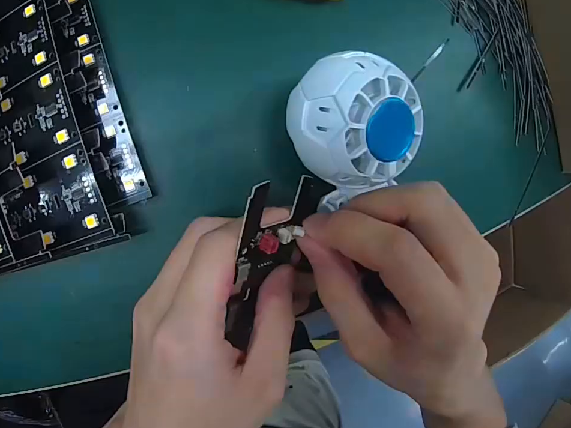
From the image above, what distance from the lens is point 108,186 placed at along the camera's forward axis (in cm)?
15.8

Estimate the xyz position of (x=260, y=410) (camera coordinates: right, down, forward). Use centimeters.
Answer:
(-0.8, 8.0, 13.6)

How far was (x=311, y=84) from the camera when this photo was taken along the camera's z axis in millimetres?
149

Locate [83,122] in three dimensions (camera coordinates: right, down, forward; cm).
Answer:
(-9.4, -4.4, 15.2)

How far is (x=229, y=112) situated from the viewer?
18.0 centimetres

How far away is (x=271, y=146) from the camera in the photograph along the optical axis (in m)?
0.189

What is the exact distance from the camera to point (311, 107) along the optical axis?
0.148 metres

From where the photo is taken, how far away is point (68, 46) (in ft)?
0.476

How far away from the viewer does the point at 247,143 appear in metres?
0.186

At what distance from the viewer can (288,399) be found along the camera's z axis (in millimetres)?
348

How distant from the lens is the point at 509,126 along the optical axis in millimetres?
243
